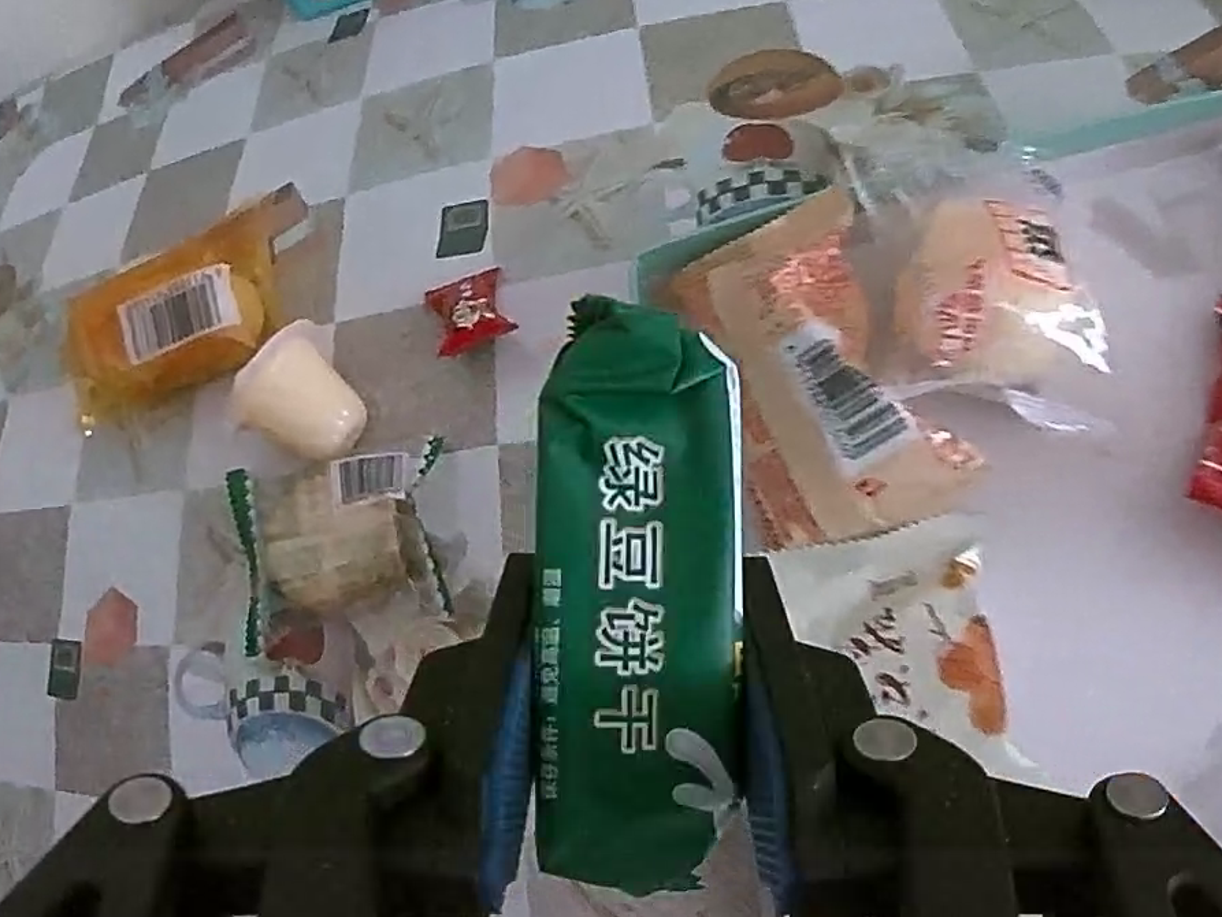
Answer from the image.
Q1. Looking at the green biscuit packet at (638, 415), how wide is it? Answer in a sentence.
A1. The real width of the green biscuit packet at (638, 415) is roughly 2.3 centimeters.

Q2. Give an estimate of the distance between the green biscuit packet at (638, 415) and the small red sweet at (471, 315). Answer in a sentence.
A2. The green biscuit packet at (638, 415) and the small red sweet at (471, 315) sit about 18.7 centimeters from each other.

